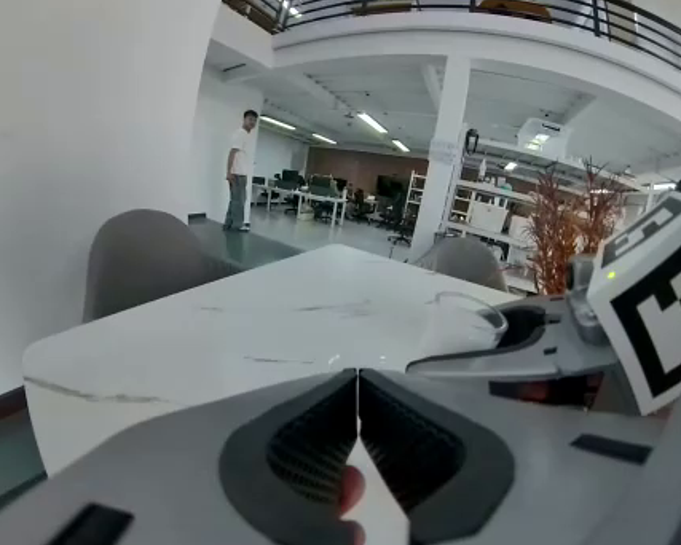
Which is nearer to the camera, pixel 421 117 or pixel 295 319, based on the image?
pixel 295 319

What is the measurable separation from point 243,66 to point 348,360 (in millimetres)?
4472

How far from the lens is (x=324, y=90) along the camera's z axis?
3.55 m

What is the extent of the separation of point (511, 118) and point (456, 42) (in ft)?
7.20

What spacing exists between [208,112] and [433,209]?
3850 millimetres

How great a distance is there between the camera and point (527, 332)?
0.481ft

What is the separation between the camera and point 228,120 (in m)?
3.59

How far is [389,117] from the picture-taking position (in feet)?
13.98

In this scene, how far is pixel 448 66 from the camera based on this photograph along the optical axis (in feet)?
5.42

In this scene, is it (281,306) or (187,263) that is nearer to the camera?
(281,306)

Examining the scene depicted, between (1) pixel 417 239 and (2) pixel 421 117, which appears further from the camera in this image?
(2) pixel 421 117

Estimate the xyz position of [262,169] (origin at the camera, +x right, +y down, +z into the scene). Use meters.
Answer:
(-1.796, -2.302, 5.054)

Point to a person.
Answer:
(236, 168)

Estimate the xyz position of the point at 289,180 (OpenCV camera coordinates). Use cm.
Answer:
(-118.4, -207.8, 521.3)

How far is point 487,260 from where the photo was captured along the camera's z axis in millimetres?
869

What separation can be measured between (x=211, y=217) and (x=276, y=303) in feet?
14.12

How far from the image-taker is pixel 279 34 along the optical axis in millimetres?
2252

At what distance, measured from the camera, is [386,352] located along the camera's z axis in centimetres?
29.1
